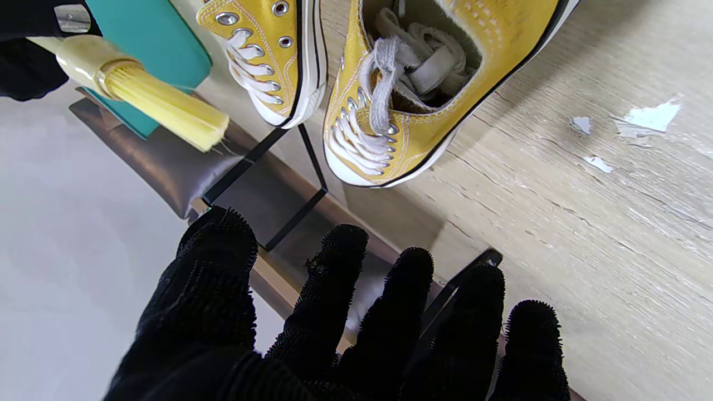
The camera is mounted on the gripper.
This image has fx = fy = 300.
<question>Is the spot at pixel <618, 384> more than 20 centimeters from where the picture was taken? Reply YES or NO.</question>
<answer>YES</answer>
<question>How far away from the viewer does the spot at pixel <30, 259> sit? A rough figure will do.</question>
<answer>52 centimeters</answer>
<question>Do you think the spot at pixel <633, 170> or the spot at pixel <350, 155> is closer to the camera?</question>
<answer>The spot at pixel <633, 170></answer>
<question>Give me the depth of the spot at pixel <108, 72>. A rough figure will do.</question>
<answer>17 centimeters</answer>
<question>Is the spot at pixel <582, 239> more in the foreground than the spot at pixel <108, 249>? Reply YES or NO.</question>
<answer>YES</answer>
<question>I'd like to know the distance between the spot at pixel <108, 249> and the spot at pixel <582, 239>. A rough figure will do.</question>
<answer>67 centimeters</answer>
